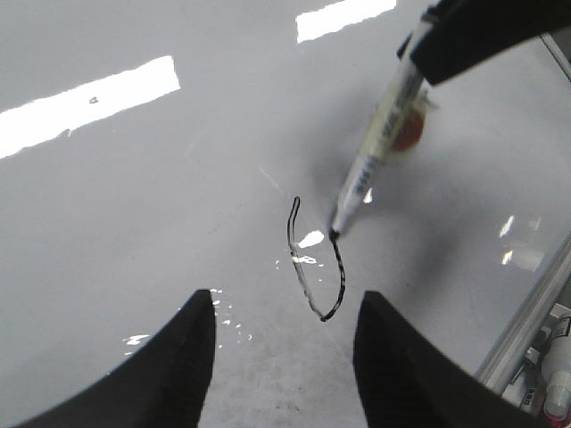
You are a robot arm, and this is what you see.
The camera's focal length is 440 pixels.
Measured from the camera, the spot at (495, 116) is 40.5 centimeters away.
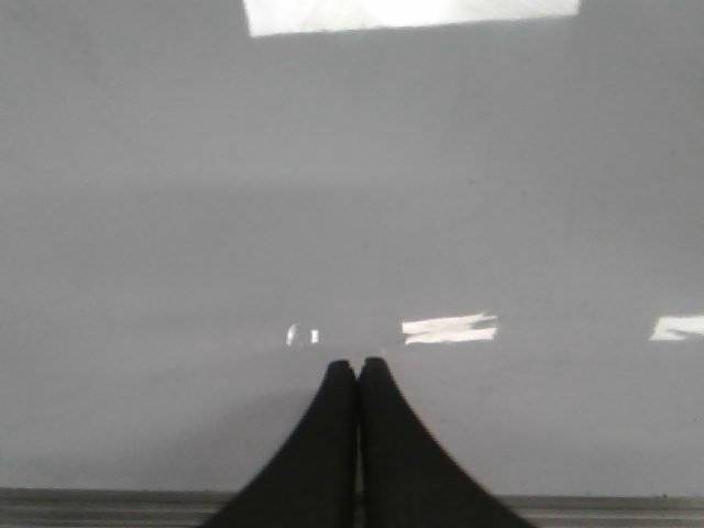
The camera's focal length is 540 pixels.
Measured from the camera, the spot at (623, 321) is 14.4 centimeters away.
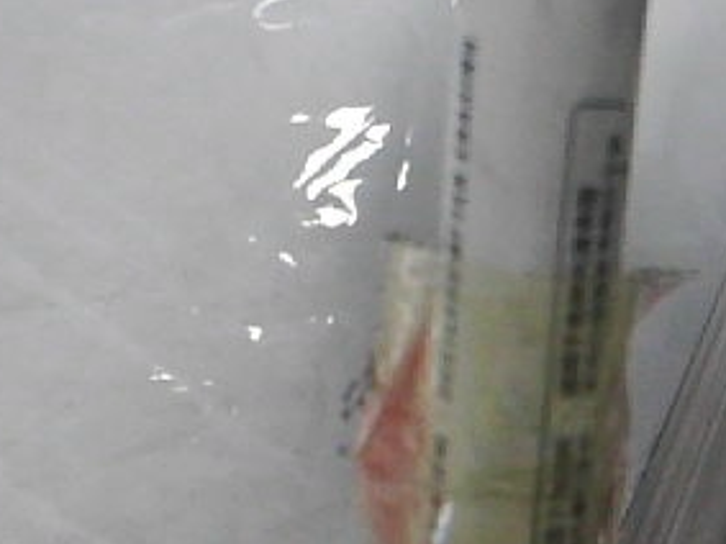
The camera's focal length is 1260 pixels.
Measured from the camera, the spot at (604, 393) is 9.8 centimeters away.
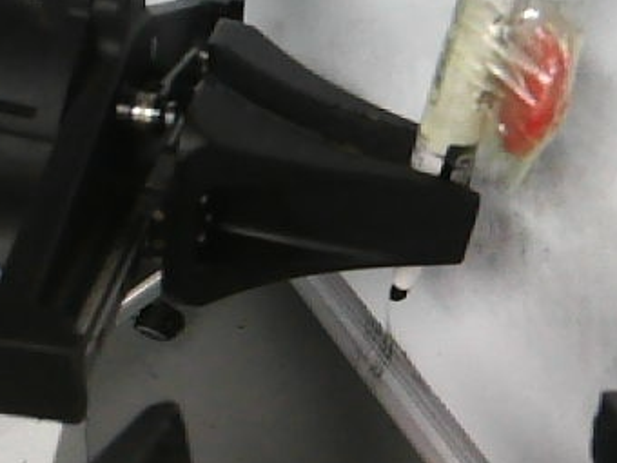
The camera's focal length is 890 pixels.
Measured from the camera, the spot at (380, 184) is 20.5 centimeters away.
